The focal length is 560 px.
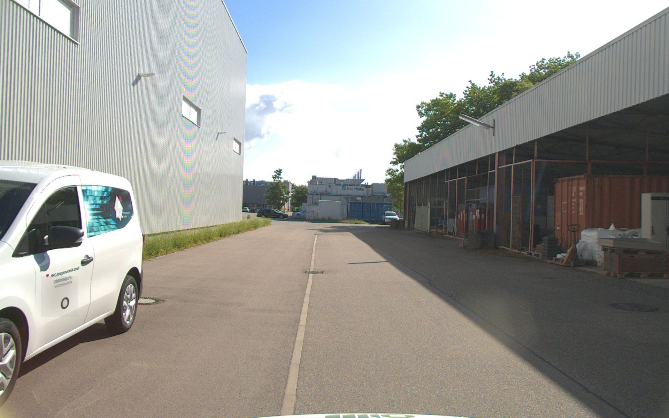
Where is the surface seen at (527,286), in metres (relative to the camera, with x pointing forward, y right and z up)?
(11.41, 3.79, -1.56)

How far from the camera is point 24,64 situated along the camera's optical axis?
13117 mm

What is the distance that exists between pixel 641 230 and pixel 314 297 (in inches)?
393

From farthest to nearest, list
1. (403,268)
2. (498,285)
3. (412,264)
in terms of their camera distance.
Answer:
(412,264), (403,268), (498,285)

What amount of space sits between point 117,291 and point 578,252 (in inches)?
527

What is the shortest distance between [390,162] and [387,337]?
5463 centimetres

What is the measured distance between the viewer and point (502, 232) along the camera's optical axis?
2324 centimetres

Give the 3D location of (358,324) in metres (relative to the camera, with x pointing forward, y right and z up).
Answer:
(7.75, 0.25, -1.55)

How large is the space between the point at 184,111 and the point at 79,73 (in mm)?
12854

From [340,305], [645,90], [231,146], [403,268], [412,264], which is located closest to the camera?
[340,305]

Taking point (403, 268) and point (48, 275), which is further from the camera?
point (403, 268)

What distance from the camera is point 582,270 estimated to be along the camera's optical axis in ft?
47.9

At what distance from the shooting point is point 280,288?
1118 centimetres

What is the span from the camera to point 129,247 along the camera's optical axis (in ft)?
21.1

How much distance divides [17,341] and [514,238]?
20.7 metres

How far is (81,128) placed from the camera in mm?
16238

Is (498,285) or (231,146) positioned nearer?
(498,285)

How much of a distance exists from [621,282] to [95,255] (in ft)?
35.9

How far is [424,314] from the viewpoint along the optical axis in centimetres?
838

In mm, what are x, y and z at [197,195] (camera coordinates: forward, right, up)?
(31527, -8018, 518)

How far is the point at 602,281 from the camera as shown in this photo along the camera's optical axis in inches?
491

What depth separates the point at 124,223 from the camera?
6.48 m

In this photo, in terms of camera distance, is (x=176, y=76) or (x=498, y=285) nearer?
(x=498, y=285)
